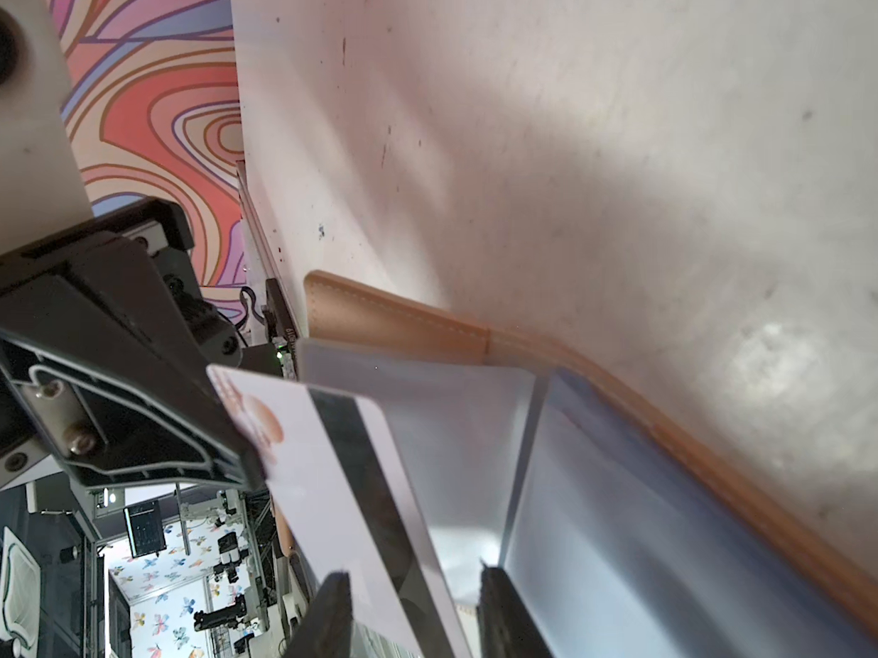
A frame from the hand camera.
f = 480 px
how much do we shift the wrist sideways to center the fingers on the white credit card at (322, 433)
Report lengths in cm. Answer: left: 2 cm
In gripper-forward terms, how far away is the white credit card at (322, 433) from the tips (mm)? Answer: 17 mm
